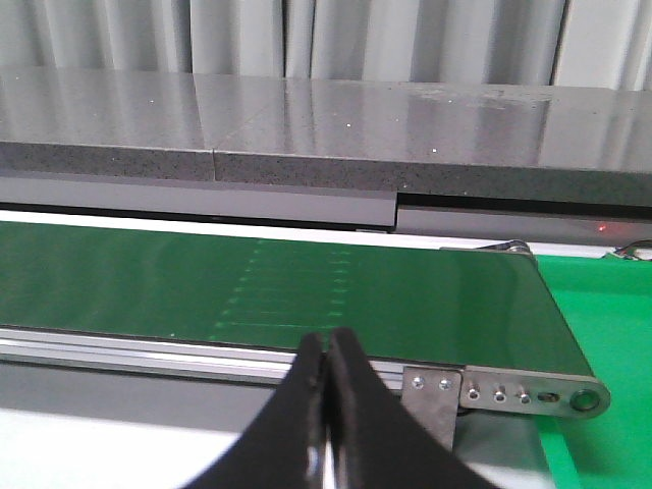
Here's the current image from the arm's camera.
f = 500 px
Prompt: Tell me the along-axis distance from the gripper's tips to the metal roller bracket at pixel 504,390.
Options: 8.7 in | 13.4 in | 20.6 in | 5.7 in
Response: 5.7 in

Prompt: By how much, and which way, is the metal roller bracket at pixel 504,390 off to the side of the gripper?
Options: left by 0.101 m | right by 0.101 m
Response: right by 0.101 m

